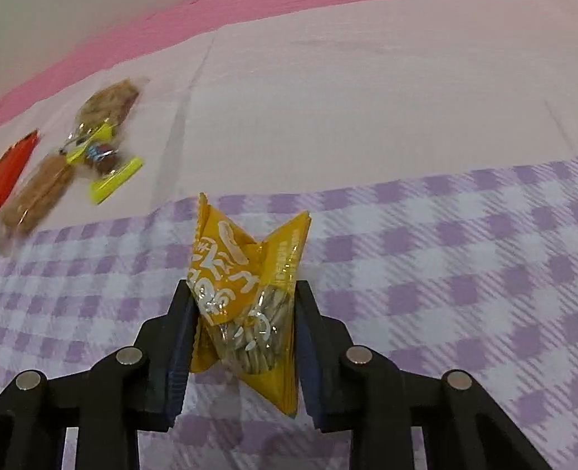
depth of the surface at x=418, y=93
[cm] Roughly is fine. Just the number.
19
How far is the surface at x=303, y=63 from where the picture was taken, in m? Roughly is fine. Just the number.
0.24
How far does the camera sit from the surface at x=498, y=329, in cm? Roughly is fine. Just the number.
11
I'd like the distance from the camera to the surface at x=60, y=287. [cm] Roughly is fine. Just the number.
17
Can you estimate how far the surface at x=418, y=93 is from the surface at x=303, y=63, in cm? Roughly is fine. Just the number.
9
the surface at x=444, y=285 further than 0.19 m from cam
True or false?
False
